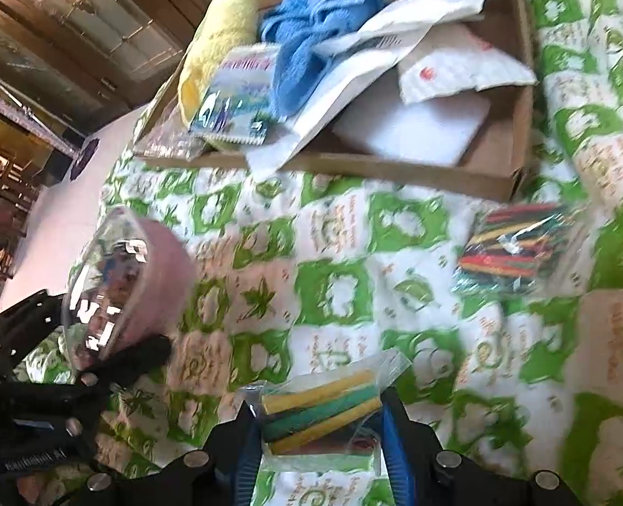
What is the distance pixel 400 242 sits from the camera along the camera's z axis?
0.162 meters

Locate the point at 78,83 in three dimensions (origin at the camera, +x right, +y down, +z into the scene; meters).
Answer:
(-1.383, -1.088, 1.501)

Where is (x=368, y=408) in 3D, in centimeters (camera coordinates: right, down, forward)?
(1.8, 4.9, 9.9)

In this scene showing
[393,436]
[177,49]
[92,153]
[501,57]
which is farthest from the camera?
[92,153]

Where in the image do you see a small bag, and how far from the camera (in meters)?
(326, 414), 0.099 meters

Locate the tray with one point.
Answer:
[508,167]

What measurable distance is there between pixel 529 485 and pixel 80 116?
264.5cm

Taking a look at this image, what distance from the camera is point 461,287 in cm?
13.7

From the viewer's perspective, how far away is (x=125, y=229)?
0.168 metres

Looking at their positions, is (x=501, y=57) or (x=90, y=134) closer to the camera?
(x=501, y=57)

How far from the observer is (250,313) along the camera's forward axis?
184 mm

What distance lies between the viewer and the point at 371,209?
177 mm

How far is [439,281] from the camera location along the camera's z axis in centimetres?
14.5

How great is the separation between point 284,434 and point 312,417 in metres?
0.011

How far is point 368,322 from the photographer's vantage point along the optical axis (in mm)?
154

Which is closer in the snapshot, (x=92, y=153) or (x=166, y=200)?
(x=166, y=200)

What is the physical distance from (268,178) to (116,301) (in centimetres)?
12.1

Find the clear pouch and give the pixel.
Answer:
[107, 288]

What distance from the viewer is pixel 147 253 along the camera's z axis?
15.4 centimetres

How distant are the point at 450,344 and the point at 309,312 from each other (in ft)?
0.234
